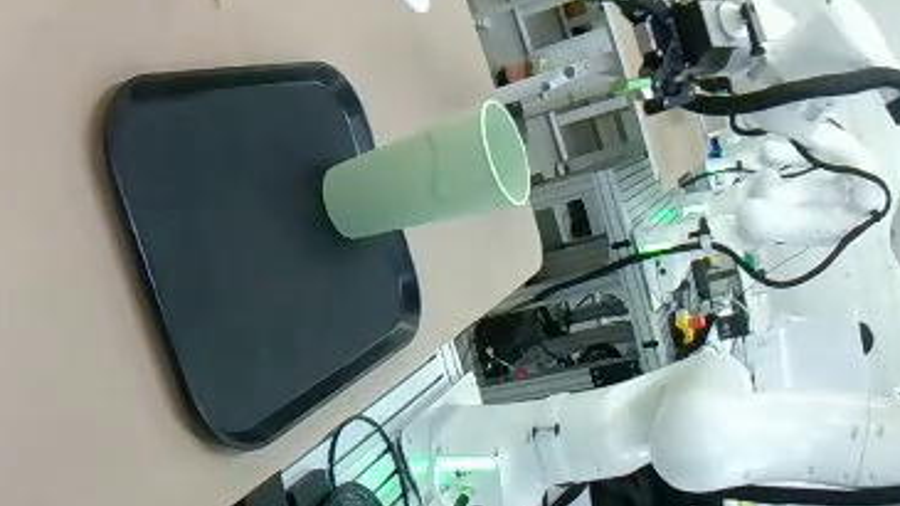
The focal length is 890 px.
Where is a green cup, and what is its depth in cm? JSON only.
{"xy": [462, 166], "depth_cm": 67.7}
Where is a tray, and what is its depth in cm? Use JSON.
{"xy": [279, 309], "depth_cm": 67.0}
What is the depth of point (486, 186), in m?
0.675
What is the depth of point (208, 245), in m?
0.616
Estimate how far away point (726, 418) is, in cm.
88.9
